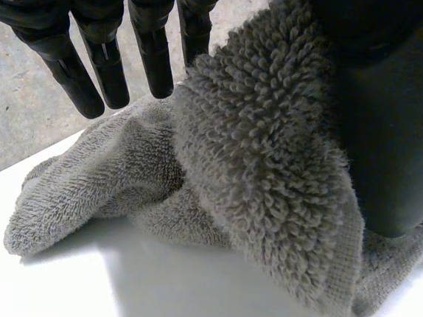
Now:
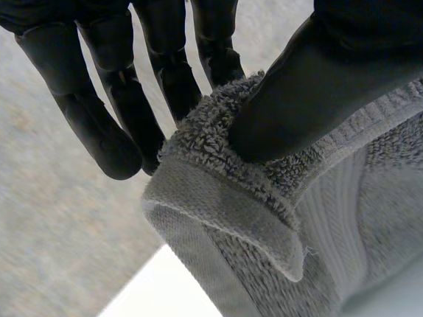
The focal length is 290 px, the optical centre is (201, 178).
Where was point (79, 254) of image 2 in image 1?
out of view
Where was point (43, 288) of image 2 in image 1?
out of view
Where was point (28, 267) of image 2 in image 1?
out of view
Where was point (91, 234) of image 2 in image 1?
out of view
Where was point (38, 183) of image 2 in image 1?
out of view
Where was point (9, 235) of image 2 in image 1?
out of view
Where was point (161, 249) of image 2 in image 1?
[22, 161]
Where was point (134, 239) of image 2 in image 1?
out of view
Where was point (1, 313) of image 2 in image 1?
out of view
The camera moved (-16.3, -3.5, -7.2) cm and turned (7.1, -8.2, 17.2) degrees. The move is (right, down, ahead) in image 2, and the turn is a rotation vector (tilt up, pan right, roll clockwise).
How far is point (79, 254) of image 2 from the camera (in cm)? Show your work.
In image 1: out of view, so can't triangulate
Estimated depth ≈ 63.6 cm
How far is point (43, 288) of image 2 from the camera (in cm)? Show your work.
In image 1: out of view, so can't triangulate
Estimated depth ≈ 61.0 cm
